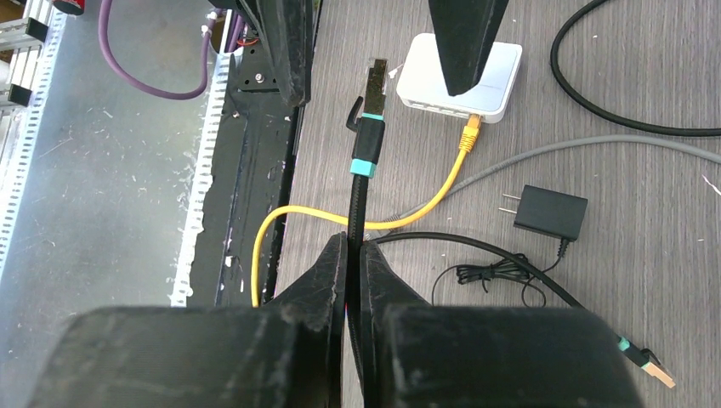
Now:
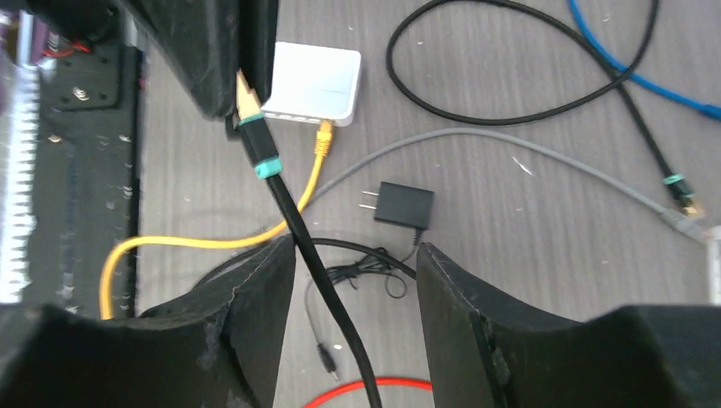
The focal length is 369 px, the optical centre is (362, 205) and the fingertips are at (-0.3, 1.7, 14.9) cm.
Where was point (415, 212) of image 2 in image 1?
[562, 222]
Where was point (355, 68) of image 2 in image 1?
[514, 63]
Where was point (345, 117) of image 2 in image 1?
[495, 114]
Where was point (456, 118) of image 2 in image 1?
[628, 124]
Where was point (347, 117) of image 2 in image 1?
[497, 114]
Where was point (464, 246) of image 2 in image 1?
[617, 269]
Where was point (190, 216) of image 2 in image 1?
[332, 193]
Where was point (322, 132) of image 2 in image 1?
[469, 127]
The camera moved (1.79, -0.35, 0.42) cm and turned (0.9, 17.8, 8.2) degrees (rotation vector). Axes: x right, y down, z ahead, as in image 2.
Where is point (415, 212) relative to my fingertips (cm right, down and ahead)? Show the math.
Match in image 1: (562, 222)
Lens distortion: small, but the shift is too small to rely on once the turn is undone
Depth by eye ≈ 32.3 cm
Right of the camera = (x − centre x) × depth / focal length = (415 − 362) × 32.3 / 369 = 4.6 cm
Down from the camera = (y − centre y) × depth / focal length = (212 − 205) × 32.3 / 369 = 0.6 cm
Offset = (right, down, depth) − fingertips = (4.6, 0.6, 32.3) − (-0.3, 1.7, 14.9) = (4.9, -1.1, 17.4) cm
Between the fingers? no
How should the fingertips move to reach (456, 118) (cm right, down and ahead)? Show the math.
Match in image 1: (628, 124)
Lens distortion: small, but the shift is too small to rely on once the turn is undone
Depth by eye ≈ 35.0 cm
Right of the camera = (x − centre x) × depth / focal length = (456 − 362) × 35.0 / 369 = 8.9 cm
Down from the camera = (y − centre y) × depth / focal length = (118 − 205) × 35.0 / 369 = -8.3 cm
Offset = (right, down, depth) − fingertips = (8.9, -8.3, 35.0) − (-0.3, 1.7, 14.9) = (9.2, -10.0, 20.1) cm
Between the fingers? no
